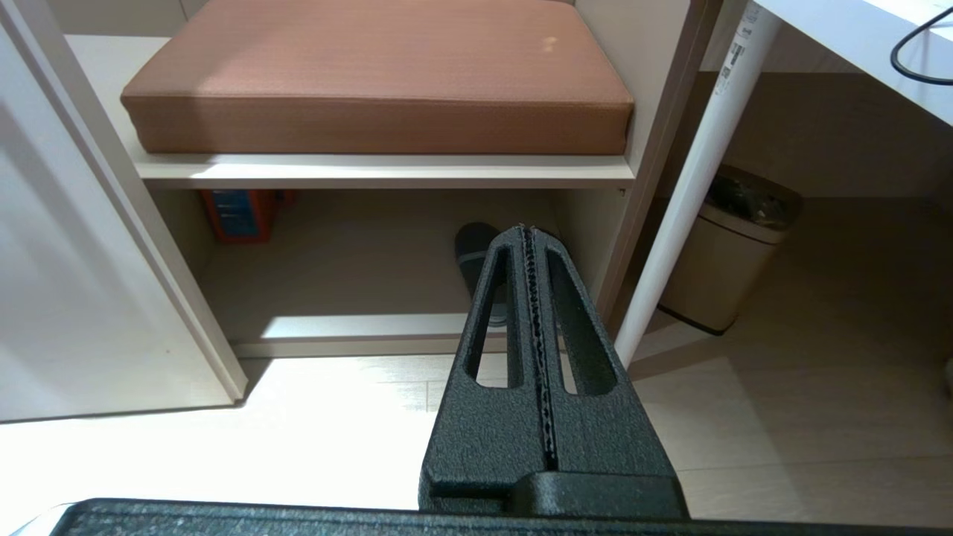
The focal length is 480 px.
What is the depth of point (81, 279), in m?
0.62
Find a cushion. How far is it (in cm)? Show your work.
Pixel: (283, 75)
Endpoints: (134, 77), (618, 77)
Size in the image = 618 - 134 = 484 px
True size: about 66.8 cm
Distance = focal length * true size / size in the image = 480 * 66.8 / 484 = 66.2 cm
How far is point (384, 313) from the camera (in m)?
0.95
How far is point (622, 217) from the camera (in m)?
0.73
